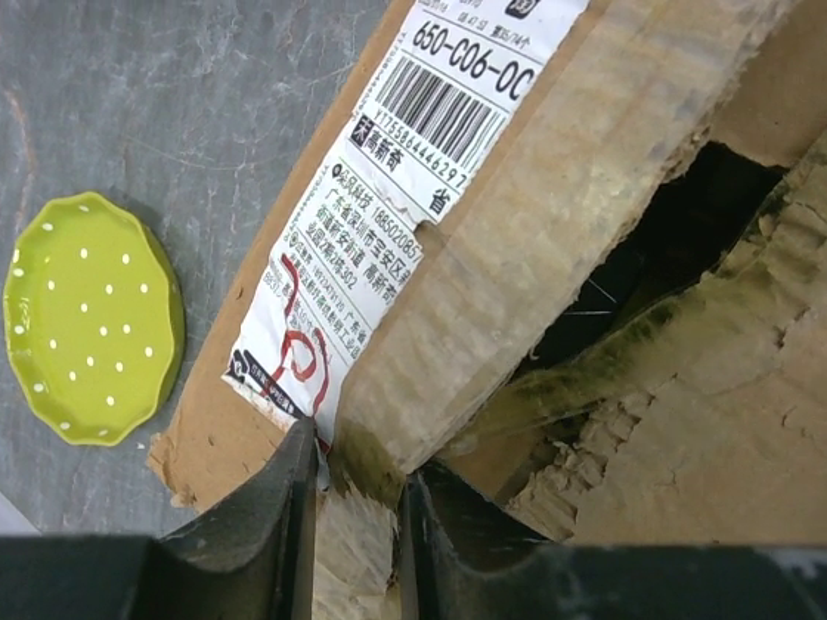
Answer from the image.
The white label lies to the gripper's right.
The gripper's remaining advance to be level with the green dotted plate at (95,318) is 23.7 cm.
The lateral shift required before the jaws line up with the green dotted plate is 21.6 cm to the left.
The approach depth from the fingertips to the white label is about 3.4 cm.
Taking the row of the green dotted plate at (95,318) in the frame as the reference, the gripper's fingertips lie below it.
